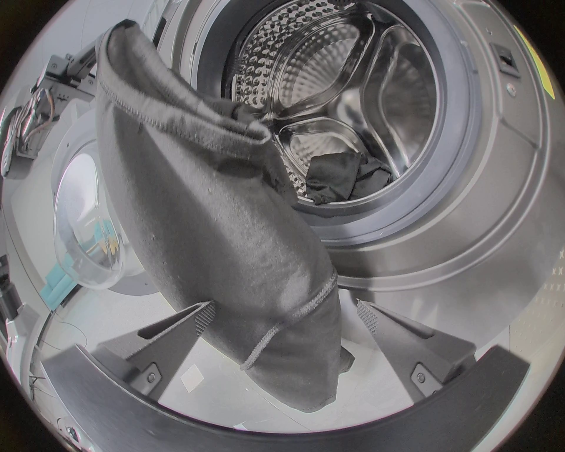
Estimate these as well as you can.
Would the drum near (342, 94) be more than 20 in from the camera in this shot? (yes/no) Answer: no
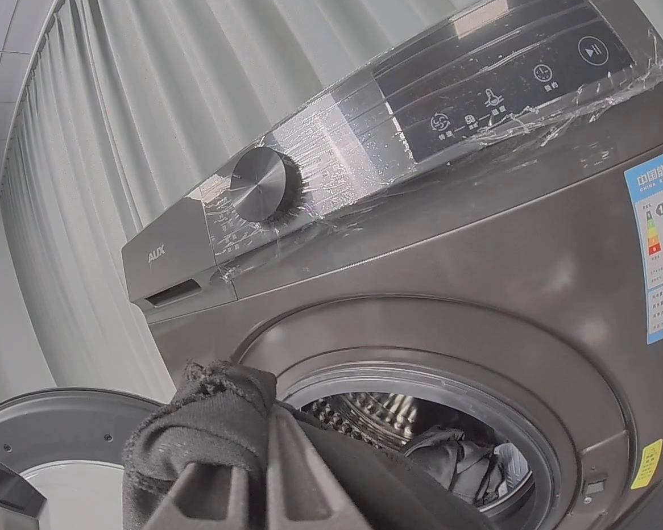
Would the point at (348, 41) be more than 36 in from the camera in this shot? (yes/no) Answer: no
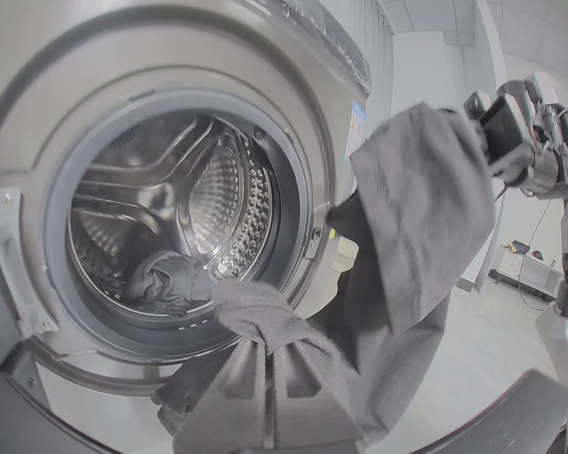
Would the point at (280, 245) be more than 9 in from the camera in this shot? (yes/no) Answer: yes
